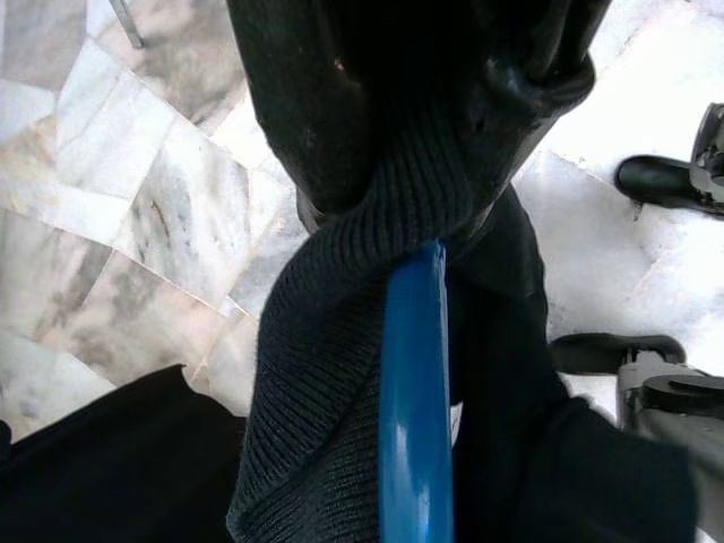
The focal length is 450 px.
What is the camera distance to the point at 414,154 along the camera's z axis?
0.202 ft

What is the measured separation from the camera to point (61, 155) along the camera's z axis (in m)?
1.030

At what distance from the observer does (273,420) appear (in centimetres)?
8.5

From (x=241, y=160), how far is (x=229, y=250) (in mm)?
183

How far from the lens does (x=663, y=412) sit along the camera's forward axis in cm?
40.9

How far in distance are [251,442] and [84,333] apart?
1164mm

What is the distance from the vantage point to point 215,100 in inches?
35.47

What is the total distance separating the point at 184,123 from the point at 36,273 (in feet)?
1.793

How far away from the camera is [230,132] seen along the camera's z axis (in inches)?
35.35

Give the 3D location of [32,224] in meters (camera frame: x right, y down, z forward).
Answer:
(-0.799, -0.132, 1.073)

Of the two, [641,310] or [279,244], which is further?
[279,244]

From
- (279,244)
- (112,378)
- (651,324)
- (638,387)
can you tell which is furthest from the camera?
(112,378)

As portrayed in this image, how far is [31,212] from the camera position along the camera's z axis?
3.515 ft

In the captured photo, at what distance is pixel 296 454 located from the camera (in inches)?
3.26

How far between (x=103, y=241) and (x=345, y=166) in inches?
44.20

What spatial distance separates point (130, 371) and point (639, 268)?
1.038 metres

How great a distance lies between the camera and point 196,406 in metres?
0.884

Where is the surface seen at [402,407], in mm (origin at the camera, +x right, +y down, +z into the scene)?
(6, 19, 67)

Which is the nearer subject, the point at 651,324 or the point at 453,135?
the point at 453,135

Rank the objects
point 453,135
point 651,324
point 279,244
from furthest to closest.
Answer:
point 279,244, point 651,324, point 453,135

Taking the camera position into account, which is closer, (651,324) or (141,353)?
(651,324)

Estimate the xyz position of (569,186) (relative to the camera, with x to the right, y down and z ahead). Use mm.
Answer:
(322, -146, 704)

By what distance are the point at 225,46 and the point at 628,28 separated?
0.707 metres
